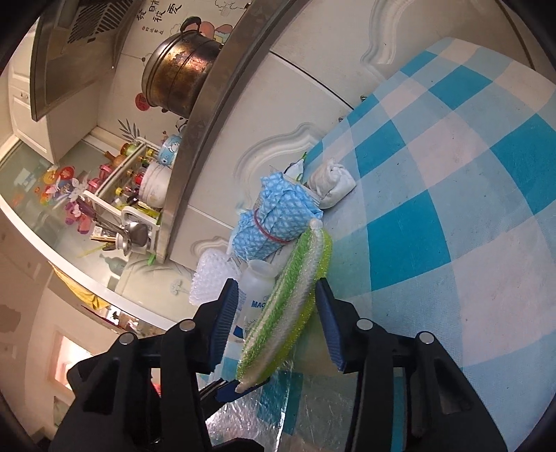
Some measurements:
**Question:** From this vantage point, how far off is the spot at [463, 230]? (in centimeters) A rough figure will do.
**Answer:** 9 cm.

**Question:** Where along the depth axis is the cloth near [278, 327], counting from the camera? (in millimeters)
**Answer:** 124 mm.

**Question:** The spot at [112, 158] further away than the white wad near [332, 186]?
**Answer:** Yes.

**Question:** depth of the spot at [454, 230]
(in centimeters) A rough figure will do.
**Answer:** 9 cm.

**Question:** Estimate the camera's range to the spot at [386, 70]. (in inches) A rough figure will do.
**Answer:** 9 in.

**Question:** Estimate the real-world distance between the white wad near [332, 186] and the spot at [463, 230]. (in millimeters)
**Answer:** 116 mm.

